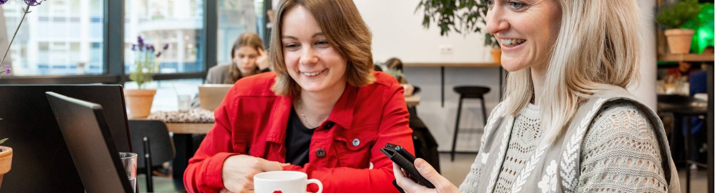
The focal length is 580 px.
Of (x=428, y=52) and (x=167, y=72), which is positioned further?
(x=428, y=52)

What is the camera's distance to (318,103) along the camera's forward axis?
1.57 metres

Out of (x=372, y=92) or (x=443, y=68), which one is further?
(x=443, y=68)

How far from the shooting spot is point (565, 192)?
97 cm

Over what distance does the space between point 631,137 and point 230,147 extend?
3.27ft

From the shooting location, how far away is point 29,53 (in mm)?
3904

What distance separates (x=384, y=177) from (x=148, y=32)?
14.4 ft

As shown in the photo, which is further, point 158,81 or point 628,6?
point 158,81

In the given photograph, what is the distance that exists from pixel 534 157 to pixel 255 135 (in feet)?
2.53

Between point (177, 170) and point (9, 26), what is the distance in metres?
1.68

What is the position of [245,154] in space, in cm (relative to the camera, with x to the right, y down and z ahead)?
(-29, 15, 151)

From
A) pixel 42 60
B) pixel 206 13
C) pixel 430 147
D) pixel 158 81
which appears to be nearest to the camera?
pixel 430 147

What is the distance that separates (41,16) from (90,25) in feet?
1.53

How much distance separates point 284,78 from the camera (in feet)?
5.05

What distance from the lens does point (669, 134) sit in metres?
4.93

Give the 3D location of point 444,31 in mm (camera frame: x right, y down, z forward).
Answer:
(630, -470, 4191)

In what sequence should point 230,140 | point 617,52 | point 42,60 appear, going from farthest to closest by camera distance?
1. point 42,60
2. point 230,140
3. point 617,52

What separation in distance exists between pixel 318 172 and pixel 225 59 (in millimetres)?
5809

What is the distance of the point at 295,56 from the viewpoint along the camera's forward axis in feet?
4.80

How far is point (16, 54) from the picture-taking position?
3771 millimetres

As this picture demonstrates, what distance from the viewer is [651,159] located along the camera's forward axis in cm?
87

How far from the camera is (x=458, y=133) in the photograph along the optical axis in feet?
24.5

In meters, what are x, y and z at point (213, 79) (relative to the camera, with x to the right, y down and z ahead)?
(-1.20, -0.14, 4.83)
